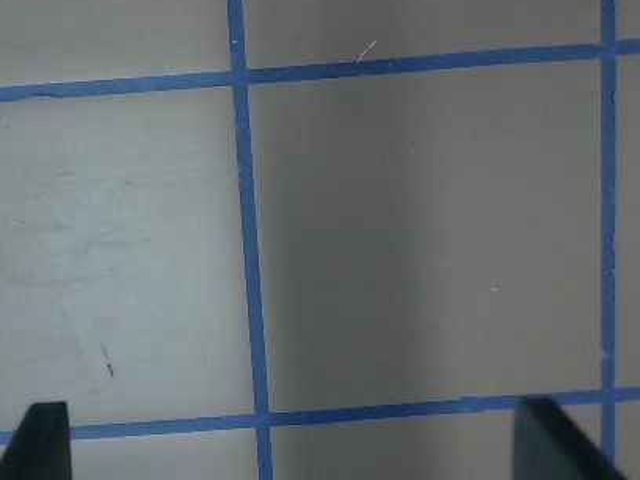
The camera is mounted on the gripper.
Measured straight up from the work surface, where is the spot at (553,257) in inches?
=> 0.0 in
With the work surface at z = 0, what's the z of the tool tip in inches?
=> 12.8 in
